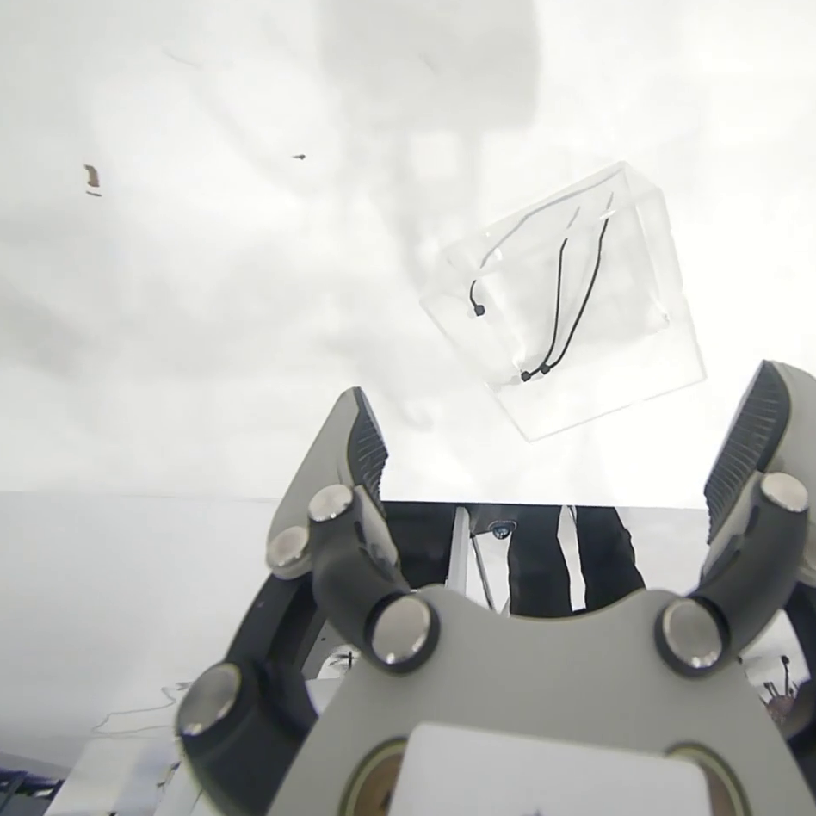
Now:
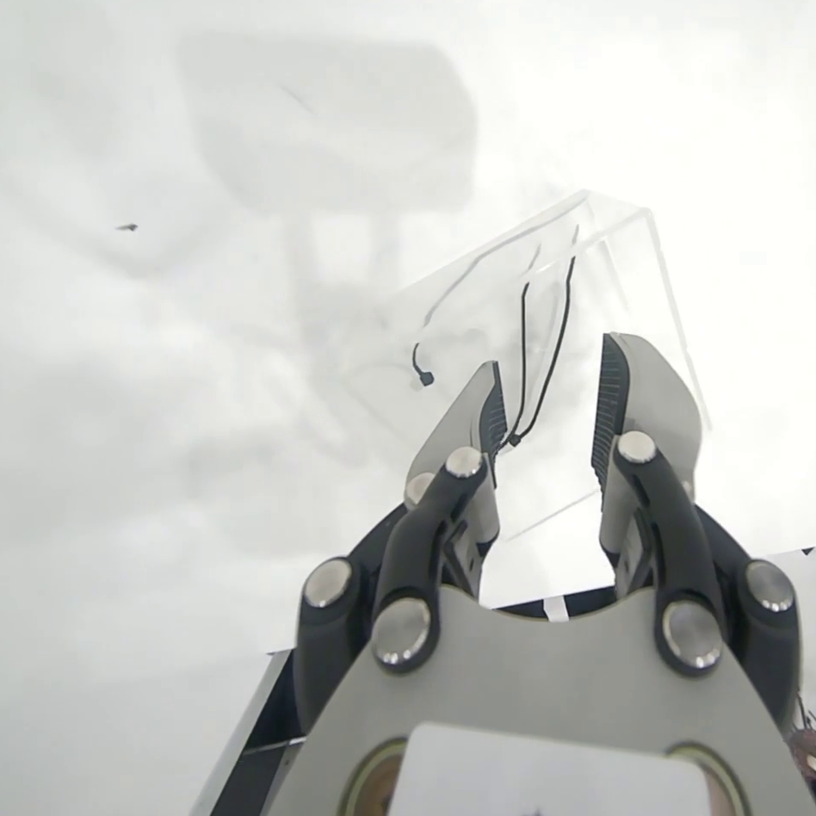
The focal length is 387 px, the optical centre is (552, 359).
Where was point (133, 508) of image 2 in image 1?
[271, 368]
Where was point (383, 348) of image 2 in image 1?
[451, 276]
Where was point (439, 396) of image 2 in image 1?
[489, 326]
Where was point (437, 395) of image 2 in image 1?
[487, 325]
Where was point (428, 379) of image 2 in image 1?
[480, 310]
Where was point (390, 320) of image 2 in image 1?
[458, 255]
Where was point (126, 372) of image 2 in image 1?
[279, 270]
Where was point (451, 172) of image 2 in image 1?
[518, 143]
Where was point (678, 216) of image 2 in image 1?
[704, 194]
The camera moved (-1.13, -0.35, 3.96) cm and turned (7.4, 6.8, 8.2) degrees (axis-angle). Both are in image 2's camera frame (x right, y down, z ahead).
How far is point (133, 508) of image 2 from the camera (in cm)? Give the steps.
Same point in image 1: (271, 368)
Lens distortion: small
With the camera's turn undone = (271, 368) rotated by (-7.4, -6.8, -8.2) degrees = (196, 471)
Disparity in x = 196 - 133 = 63 px
Pixels from centre = 196 - 552 = -356 px
Depth = (focal length · move right - pixels from centre · move ahead) / disparity = (387 · (-1.13) - (-356) · 3.96) / 63 = (-437.31 - (-1409.76)) / 63 = 972.45 / 63 = 15.4 cm
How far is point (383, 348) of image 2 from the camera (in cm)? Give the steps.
Same point in image 1: (451, 276)
Lens distortion: small
With the camera's turn undone = (451, 276) rotated by (-7.4, -6.8, -8.2) degrees = (395, 344)
Disparity in x = 395 - 383 = 12 px
Pixels from centre = 395 - 552 = -157 px
Depth = (focal length · move right - pixels from centre · move ahead) / disparity = (387 · (-1.13) - (-157) · 3.96) / 12 = (-437.31 - (-621.72)) / 12 = 184.41 / 12 = 15.4 cm
